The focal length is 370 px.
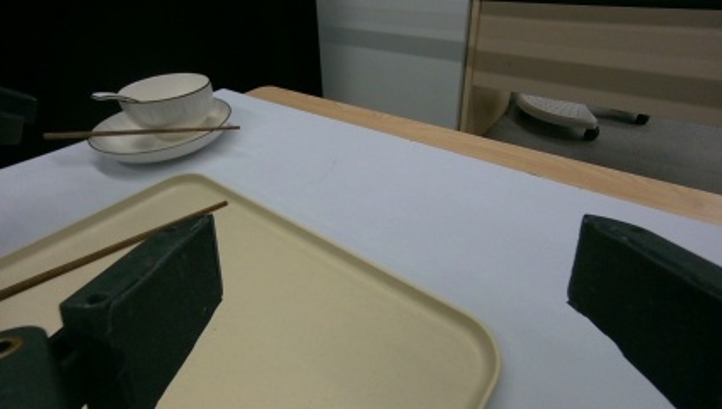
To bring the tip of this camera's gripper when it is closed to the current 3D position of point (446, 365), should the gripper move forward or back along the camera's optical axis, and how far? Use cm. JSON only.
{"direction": "forward", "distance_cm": 11.3}

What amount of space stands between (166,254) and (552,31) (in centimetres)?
138.1

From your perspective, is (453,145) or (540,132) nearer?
(453,145)

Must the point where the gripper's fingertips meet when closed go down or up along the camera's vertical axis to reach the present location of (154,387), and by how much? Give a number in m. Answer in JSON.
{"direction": "down", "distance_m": 0.026}

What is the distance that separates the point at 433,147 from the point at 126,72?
1010 mm

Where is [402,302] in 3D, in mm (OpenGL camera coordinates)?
(30, -71, -266)

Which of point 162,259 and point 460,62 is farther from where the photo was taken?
point 460,62

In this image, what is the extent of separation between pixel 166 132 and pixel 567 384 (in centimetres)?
47.8

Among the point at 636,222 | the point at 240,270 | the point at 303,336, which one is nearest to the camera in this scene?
the point at 303,336

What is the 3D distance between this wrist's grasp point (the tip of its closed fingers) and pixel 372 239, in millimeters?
214

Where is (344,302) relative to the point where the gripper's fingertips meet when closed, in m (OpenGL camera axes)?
(-0.020, -0.065, -0.157)

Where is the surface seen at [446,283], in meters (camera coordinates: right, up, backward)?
(0.066, -0.060, -0.281)

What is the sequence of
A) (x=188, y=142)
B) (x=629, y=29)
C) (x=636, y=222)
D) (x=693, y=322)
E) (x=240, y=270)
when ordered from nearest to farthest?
(x=693, y=322) < (x=240, y=270) < (x=636, y=222) < (x=188, y=142) < (x=629, y=29)

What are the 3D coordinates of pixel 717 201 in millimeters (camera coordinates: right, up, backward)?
(352, 2, -363)

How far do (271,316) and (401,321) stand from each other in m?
0.091

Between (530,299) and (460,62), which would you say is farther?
(460,62)

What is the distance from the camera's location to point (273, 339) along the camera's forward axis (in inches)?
9.72

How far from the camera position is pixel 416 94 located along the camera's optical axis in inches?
61.96

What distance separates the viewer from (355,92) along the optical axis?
1.759 m

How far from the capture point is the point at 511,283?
27.7 centimetres

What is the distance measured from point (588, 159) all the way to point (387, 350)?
1.564m

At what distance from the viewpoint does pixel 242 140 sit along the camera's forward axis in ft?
1.640

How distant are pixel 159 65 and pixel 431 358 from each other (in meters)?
1.212

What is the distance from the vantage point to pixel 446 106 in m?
1.522

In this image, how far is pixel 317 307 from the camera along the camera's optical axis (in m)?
0.267

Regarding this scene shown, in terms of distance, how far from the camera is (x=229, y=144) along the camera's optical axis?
0.493 meters

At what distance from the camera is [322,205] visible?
371 millimetres
